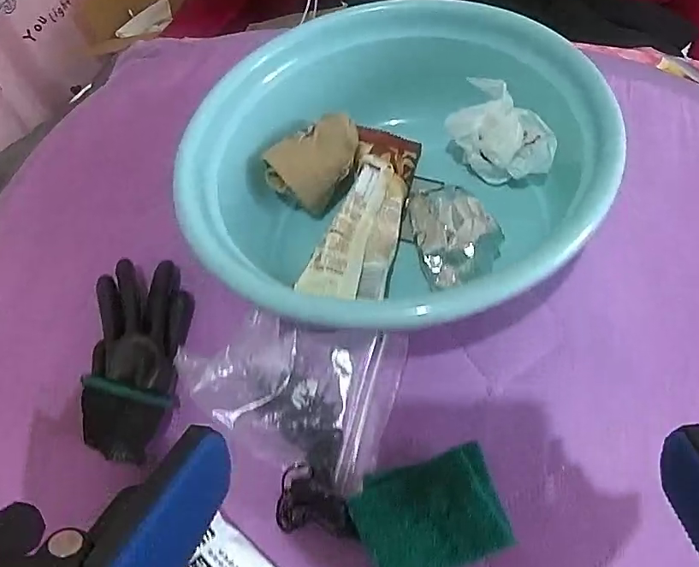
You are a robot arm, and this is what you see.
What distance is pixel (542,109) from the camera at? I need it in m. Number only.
0.330
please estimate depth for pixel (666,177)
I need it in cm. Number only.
34.0
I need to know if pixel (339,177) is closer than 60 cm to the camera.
yes
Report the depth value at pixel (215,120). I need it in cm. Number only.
33.6
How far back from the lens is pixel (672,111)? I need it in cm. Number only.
37.2
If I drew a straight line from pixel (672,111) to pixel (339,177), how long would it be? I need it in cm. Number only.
29.1
